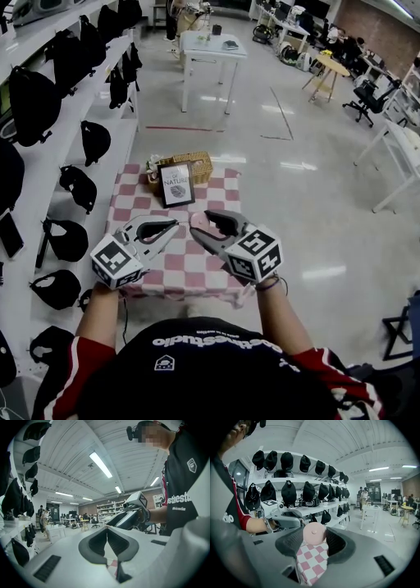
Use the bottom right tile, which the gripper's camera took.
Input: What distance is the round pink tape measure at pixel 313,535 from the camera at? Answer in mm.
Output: 103mm
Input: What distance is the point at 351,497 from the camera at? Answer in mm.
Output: 3843mm
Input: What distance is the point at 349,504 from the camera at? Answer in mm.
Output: 4041mm
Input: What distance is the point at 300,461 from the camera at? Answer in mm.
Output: 499mm
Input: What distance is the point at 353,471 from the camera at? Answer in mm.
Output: 2605mm
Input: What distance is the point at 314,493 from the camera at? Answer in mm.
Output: 558mm
